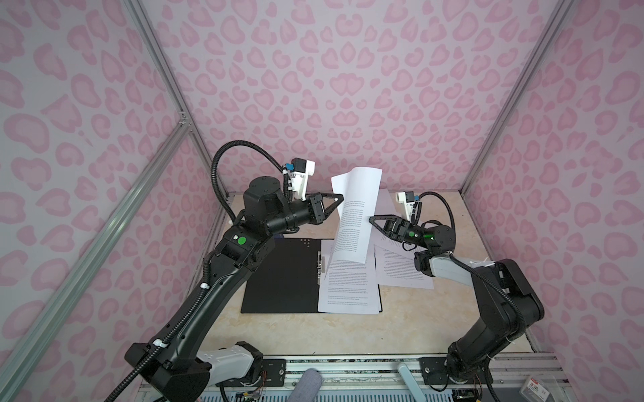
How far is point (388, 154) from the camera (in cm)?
110.9
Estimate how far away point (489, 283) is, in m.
0.490
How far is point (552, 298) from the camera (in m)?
0.787
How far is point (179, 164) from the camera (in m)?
0.932
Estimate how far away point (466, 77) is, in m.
0.862
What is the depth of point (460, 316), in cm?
85.6
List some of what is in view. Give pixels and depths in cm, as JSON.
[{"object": "grey foam roller handle", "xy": [308, 387], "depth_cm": 69.8}]
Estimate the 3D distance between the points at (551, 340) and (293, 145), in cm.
113.7
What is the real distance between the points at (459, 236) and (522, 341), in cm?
41.6
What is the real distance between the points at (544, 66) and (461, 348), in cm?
89.5
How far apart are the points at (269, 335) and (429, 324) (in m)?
0.532
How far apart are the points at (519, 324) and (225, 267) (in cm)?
54.8
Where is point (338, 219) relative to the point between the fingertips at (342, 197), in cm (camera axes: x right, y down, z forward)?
-1.0, 5.4, 0.4
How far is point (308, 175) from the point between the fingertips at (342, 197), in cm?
10.5
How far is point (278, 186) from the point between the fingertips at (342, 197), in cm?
18.8
